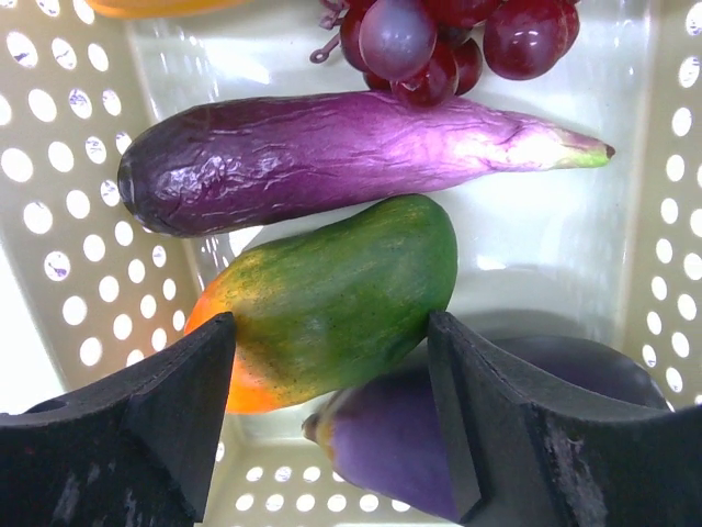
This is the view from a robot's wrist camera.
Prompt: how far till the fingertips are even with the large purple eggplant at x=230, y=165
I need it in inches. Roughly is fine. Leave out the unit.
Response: 1

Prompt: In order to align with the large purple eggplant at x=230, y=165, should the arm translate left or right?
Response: left

